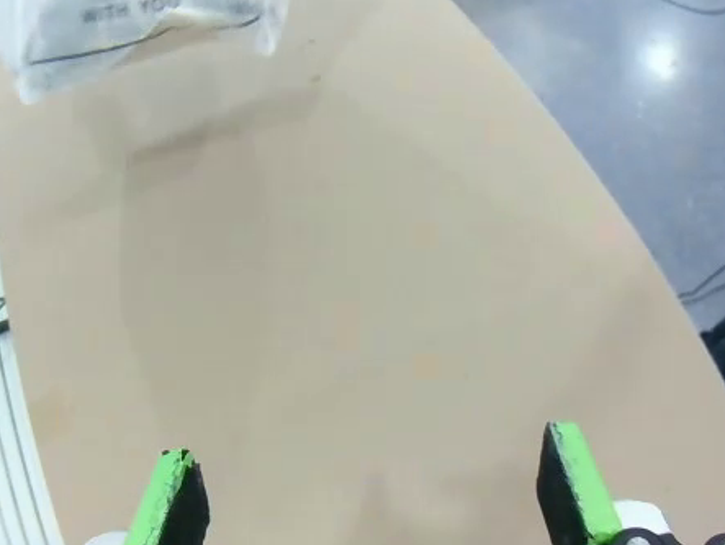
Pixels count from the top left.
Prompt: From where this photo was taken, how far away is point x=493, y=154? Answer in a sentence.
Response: The camera is 56.9cm from point x=493, y=154.

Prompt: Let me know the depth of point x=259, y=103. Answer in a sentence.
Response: That's 61.8cm.

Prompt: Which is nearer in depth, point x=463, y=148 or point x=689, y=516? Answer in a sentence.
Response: It looks like point x=689, y=516 is nearer.

